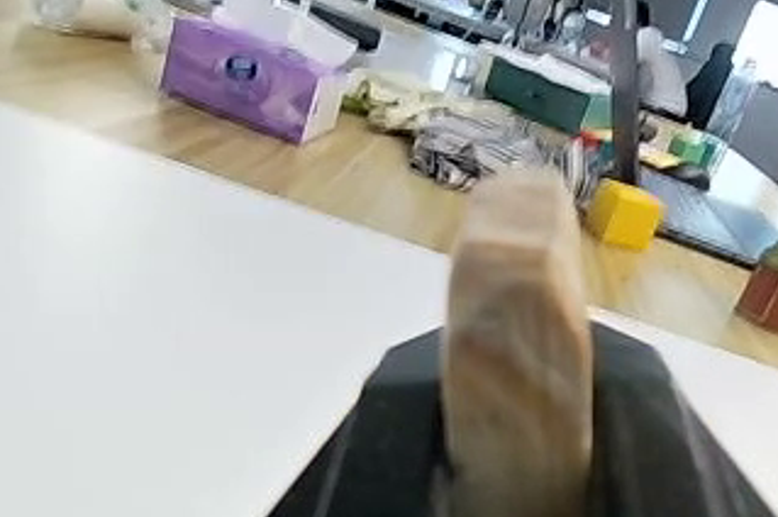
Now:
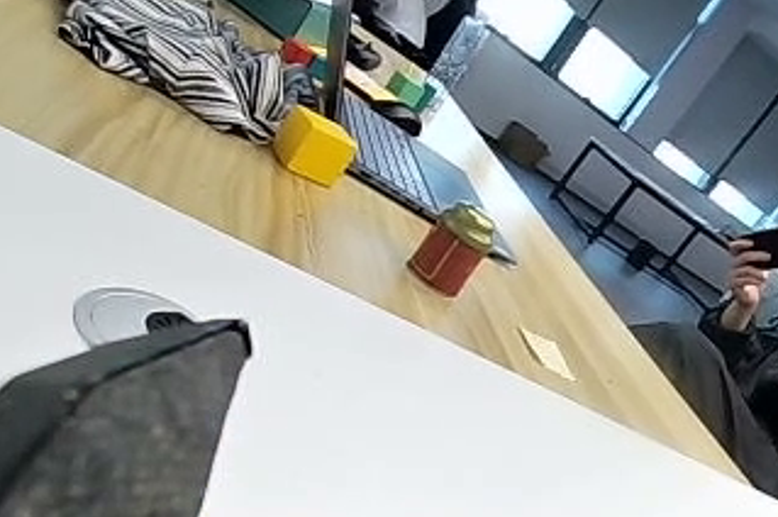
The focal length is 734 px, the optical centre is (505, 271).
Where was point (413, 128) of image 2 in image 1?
[703, 183]
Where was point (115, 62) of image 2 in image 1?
[455, 177]
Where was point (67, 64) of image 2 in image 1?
[421, 188]
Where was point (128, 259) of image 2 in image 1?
hidden
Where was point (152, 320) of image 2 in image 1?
hidden
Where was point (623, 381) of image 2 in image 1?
out of view
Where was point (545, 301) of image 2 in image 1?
out of view
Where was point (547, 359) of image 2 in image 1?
out of view
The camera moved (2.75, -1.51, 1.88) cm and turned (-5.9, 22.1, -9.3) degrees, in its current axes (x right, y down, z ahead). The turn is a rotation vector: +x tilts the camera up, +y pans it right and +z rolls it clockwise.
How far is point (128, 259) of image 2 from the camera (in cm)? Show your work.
Match in image 1: hidden, so can't triangulate
Depth by eye ≈ 32.9 cm
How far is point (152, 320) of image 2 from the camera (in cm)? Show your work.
Match in image 1: hidden, so can't triangulate
Depth by eye ≈ 30.2 cm
